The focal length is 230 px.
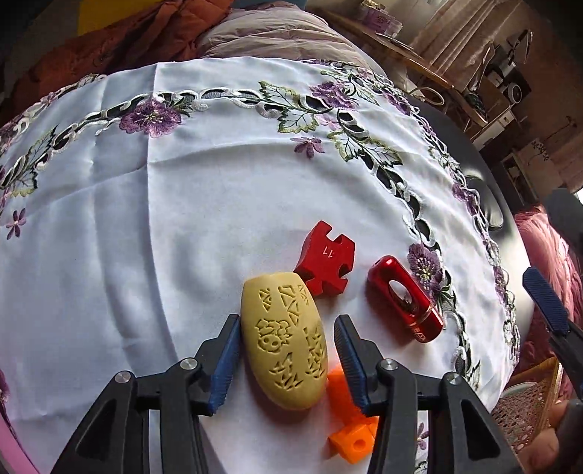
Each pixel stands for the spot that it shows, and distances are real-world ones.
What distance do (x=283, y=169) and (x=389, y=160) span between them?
0.127 m

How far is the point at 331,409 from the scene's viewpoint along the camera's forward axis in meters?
0.111

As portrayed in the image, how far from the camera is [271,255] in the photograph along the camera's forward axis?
0.471 ft

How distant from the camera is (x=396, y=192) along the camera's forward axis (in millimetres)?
209

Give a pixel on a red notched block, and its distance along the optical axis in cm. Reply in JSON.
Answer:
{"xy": [325, 264], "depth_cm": 13.7}

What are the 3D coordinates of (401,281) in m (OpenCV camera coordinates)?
(0.074, 0.029, 0.141)

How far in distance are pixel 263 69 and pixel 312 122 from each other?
11.8 cm

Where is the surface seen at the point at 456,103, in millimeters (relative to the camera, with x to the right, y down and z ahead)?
(1084, -919, 1046)

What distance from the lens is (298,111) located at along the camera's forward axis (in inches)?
8.38

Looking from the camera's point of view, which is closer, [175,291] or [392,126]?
[175,291]

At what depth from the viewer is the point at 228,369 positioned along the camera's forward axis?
8.0 centimetres

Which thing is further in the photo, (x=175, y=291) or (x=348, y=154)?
(x=348, y=154)

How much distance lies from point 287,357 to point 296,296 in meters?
0.030

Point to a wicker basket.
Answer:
(518, 409)

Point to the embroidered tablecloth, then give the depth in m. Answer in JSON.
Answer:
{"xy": [142, 220], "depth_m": 0.125}

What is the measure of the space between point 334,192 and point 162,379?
0.550 feet

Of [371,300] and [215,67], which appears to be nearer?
[371,300]

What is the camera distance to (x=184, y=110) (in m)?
0.173

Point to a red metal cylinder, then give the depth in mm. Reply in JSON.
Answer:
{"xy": [404, 298], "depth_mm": 149}

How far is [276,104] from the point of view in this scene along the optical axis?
21.0cm

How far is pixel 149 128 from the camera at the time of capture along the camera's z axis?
15.4 cm
